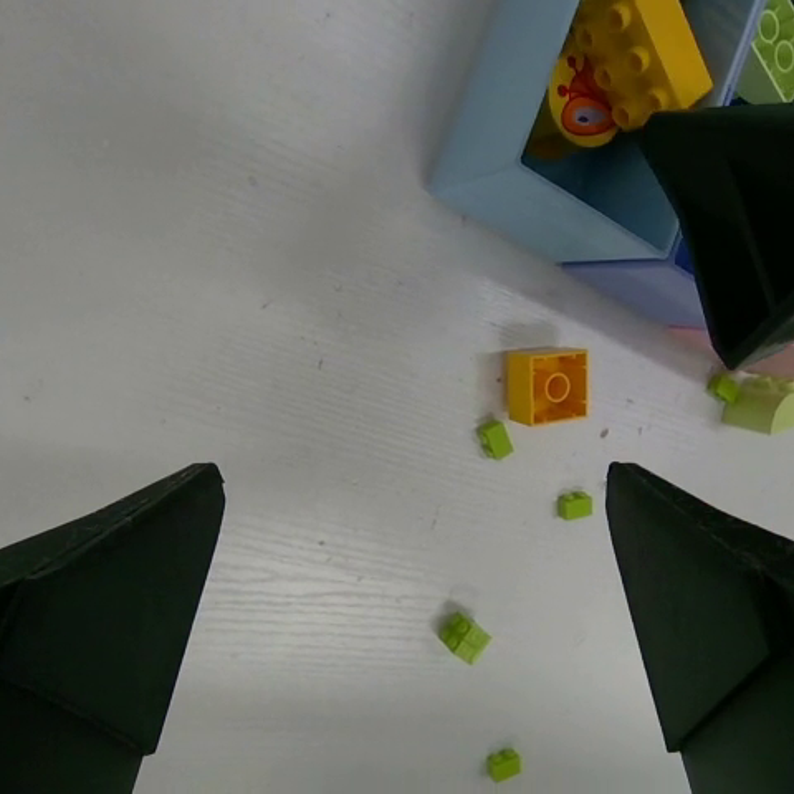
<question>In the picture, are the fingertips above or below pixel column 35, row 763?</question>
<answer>Above</answer>
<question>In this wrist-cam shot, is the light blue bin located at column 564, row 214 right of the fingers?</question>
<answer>Yes</answer>
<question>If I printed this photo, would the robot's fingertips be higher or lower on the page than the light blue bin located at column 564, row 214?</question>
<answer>Lower</answer>
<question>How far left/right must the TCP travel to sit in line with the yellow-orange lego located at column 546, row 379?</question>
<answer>5.6 cm right</answer>
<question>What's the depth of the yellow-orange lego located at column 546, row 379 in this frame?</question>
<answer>28.7 cm</answer>
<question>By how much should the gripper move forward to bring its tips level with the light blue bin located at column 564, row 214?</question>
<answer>11.7 cm</answer>
